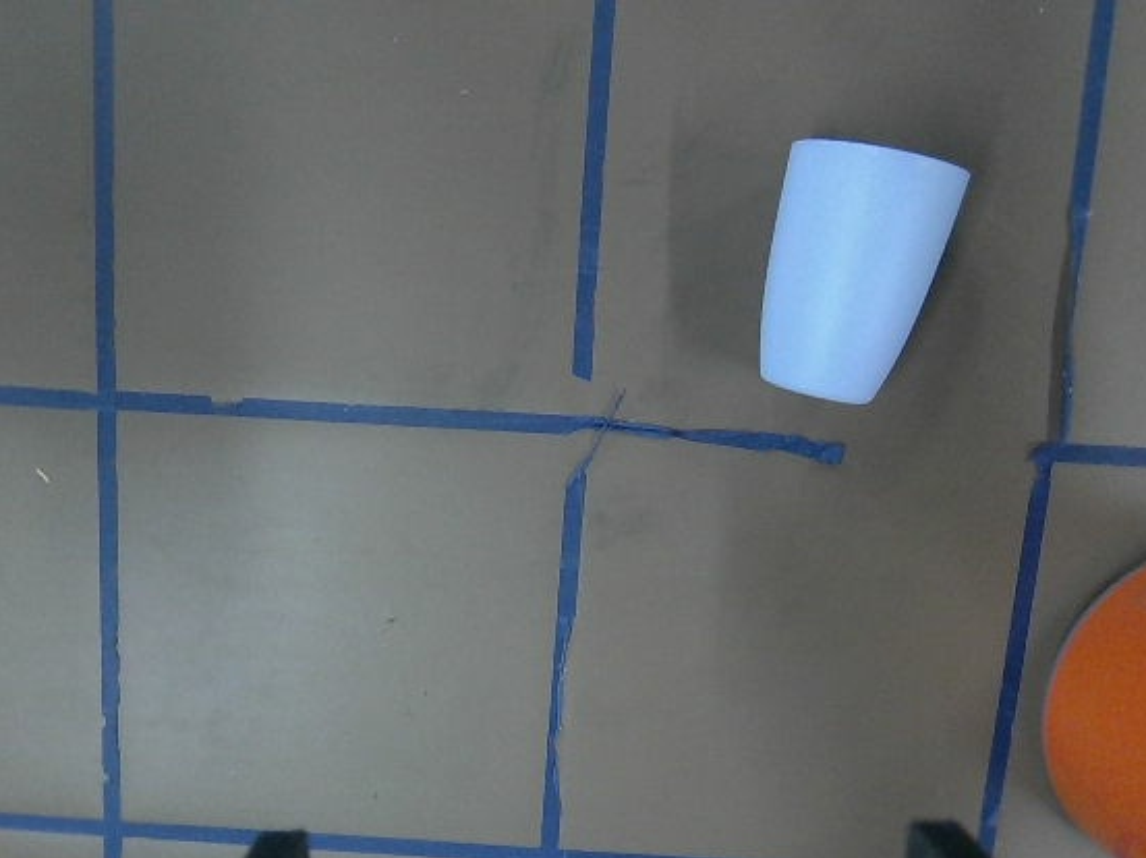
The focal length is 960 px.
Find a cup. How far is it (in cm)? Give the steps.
Location: (865, 218)
Opposite edges: (821, 396), (883, 149)
Size in the image = sqrt((883 - 821)^2 + (396 - 149)^2) = 255 px
Real size ≈ 10.5 cm
Depth = focal length * real size / size in the image = 960 * 10.5 / 255 = 39.5 cm
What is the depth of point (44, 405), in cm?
49.6
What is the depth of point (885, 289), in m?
0.415
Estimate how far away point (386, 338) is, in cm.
48.7
